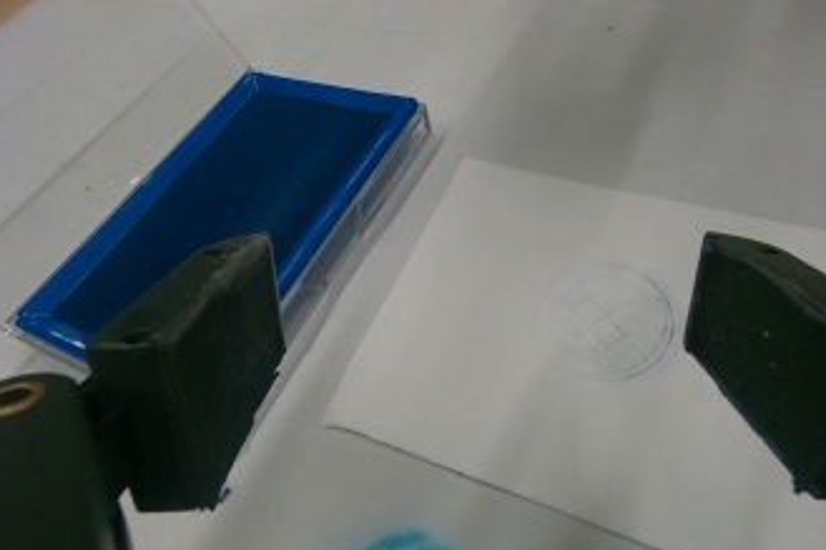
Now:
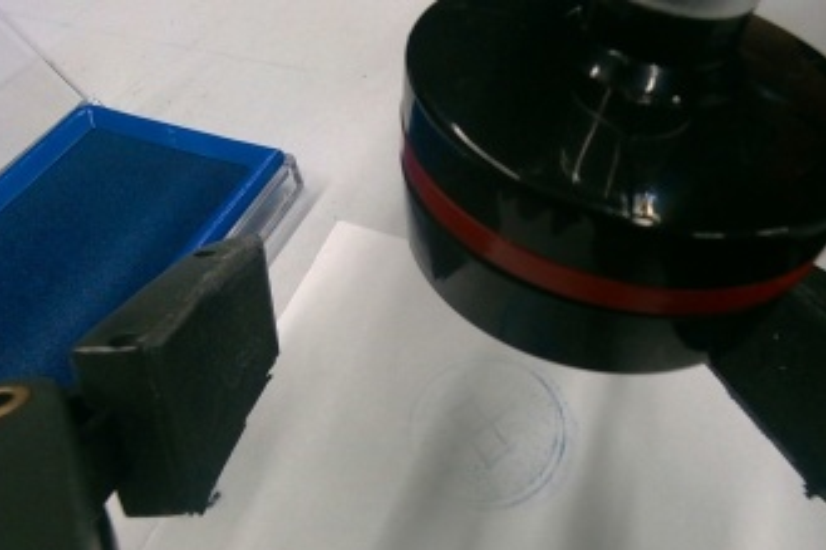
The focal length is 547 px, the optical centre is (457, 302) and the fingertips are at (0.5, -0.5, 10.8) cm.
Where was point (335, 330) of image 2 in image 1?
[467, 246]
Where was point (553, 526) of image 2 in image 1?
[665, 393]
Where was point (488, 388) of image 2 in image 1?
[604, 288]
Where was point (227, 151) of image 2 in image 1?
[368, 103]
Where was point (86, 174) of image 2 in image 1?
[256, 129]
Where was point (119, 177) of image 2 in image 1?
[283, 127]
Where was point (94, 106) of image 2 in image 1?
[257, 73]
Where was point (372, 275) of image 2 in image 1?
[498, 200]
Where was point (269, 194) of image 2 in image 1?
[406, 137]
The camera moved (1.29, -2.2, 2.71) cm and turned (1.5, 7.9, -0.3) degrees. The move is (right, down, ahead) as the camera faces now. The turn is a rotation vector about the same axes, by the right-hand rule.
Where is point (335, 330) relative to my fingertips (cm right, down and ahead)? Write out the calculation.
In image 1: (467, 246)
Lens distortion: small
With the camera's turn undone = (467, 246) rotated by (-1.5, -7.9, 0.3) degrees = (392, 260)
Parallax in y = 260 − 330 = -70 px
Pixels from centre = 260 − 302 = -42 px
Depth = (focal length × move down − pixels from centre × move ahead) / parallax = (547 × (-2.2) − (-42) × 2.71) / (-70) = (-1203.4 − (-113.82)) / (-70) = -1089.58 / (-70) = 15.6 cm
Right of the camera = (x − centre x) × depth / focal length = (335 − 457) × 15.6 / 547 = -3.5 cm
Down from the camera = (y − centre y) × depth / focal length = (330 − 302) × 15.6 / 547 = 0.8 cm
Offset = (right, down, depth) − fingertips = (-3.5, 0.8, 15.6) − (0.5, -0.5, 10.8) = (-4.0, 1.3, 4.8) cm
Is that point where the fingertips would close? no
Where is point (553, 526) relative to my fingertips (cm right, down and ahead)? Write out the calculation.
In image 1: (665, 393)
Lens distortion: small
With the camera's turn undone = (665, 393) rotated by (-1.5, -7.9, 0.3) degrees = (583, 405)
Parallax in y = 405 − 526 = -121 px
Pixels from centre = 405 − 302 = 103 px
Depth = (focal length × move down − pixels from centre × move ahead) / parallax = (547 × (-2.2) − 103 × 2.71) / (-121) = (-1203.4 − 279.13) / (-121) = -1482.53 / (-121) = 12.3 cm
Right of the camera = (x − centre x) × depth / focal length = (553 − 457) × 12.3 / 547 = 2.2 cm
Down from the camera = (y − centre y) × depth / focal length = (526 − 302) × 12.3 / 547 = 5.0 cm
Offset = (right, down, depth) − fingertips = (2.2, 5.0, 12.3) − (0.5, -0.5, 10.8) = (1.7, 5.5, 1.5) cm
Is that point where the fingertips would close? no
